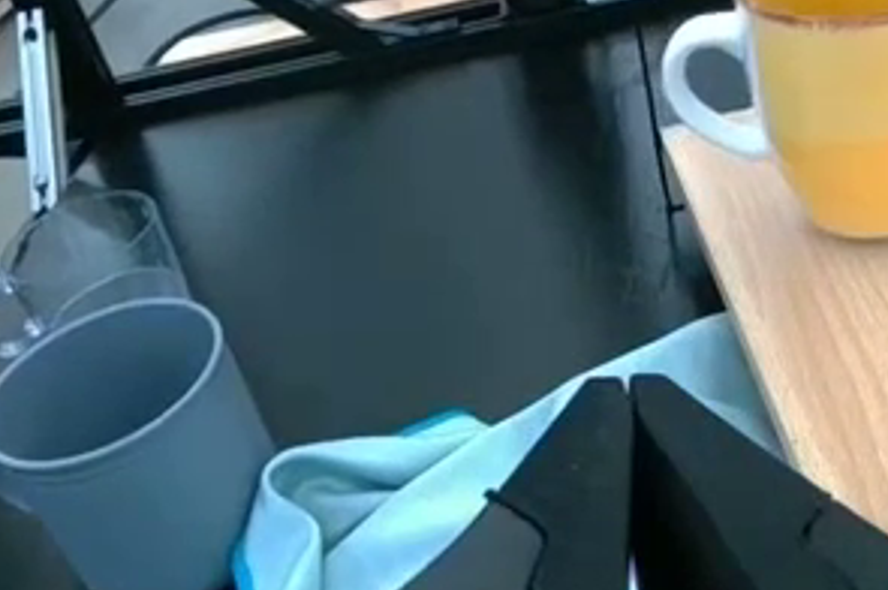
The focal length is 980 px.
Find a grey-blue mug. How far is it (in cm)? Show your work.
Pixel: (73, 419)
Edges: (51, 335), (228, 579)
Apparent size = sqrt((228 - 51)^2 + (579 - 335)^2) = 301 px
True size ≈ 11.2 cm
Distance from the camera = focal length * true size / apparent size = 980 * 11.2 / 301 = 36.5 cm
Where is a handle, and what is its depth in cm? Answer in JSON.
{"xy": [714, 31], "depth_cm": 37.7}
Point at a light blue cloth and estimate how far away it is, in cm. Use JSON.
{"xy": [365, 504], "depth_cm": 35.9}
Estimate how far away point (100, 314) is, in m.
0.365
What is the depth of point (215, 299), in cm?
52.7
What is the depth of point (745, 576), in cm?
6.4
